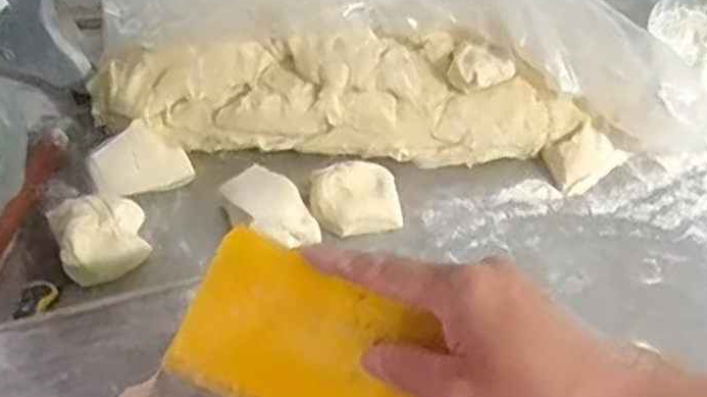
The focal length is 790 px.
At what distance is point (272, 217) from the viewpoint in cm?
70.7

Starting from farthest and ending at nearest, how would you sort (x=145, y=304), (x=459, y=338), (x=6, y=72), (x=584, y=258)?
1. (x=6, y=72)
2. (x=584, y=258)
3. (x=145, y=304)
4. (x=459, y=338)

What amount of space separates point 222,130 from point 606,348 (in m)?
0.53

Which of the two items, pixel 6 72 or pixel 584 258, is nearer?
pixel 584 258

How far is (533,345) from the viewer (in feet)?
1.04

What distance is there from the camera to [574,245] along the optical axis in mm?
726

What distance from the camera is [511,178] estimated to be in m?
0.78

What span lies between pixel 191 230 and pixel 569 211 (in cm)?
36.1

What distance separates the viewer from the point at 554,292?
2.303 ft

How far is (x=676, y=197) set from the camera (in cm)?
76.4

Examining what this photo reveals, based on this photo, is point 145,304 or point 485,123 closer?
point 145,304

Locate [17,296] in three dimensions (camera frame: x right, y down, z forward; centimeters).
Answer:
(-29.0, 8.5, 67.9)

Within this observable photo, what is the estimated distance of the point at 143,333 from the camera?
536 mm

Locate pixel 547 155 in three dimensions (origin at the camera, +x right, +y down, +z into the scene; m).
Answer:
(0.195, -0.043, 0.794)

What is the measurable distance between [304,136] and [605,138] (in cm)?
29.9

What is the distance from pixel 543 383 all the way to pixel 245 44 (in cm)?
55.2

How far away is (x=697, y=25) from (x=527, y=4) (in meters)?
0.24

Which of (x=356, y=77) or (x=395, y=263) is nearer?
(x=395, y=263)

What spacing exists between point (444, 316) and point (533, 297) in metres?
0.04

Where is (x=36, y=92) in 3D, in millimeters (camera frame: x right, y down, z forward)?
(-350, -117, 866)

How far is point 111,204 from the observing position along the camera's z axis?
2.340ft

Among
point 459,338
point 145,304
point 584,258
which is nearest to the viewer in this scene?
point 459,338

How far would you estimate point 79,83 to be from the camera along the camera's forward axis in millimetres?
819
